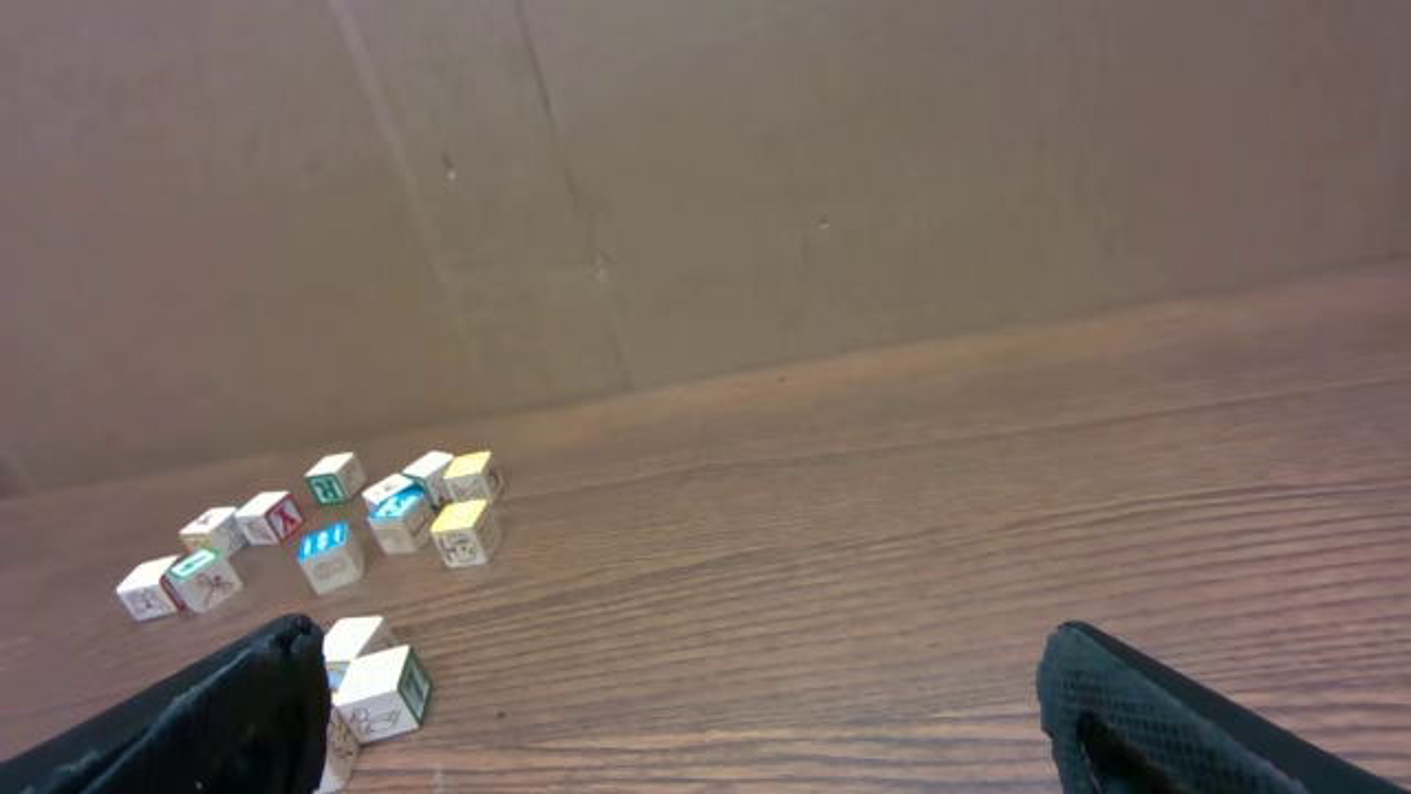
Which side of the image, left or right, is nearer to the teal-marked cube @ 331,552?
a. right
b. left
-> b.
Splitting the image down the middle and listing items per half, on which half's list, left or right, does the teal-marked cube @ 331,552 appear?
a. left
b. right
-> a.
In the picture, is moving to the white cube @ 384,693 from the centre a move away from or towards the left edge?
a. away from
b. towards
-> b.
